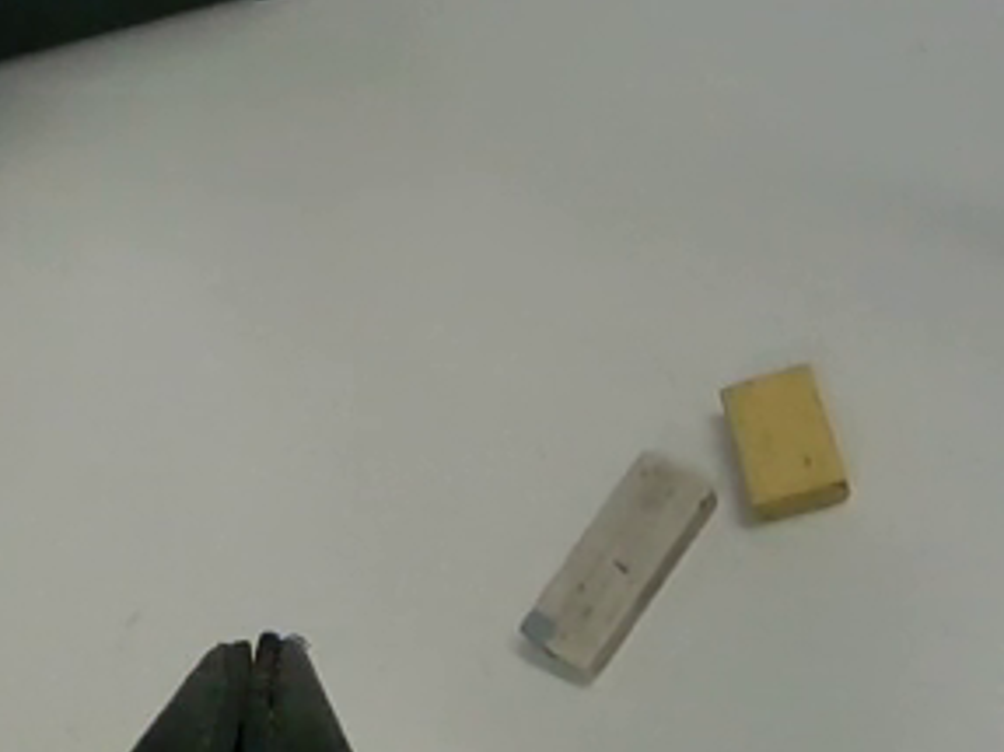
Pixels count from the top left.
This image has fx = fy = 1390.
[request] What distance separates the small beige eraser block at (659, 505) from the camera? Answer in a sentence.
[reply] The estimated depth of the small beige eraser block at (659, 505) from the camera is 33.1 cm.
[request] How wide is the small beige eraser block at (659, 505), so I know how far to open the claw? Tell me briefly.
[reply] The small beige eraser block at (659, 505) measures 2.2 cm across.
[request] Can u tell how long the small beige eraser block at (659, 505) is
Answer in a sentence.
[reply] Measured along its longest side, the small beige eraser block at (659, 505) is about 5.6 cm.
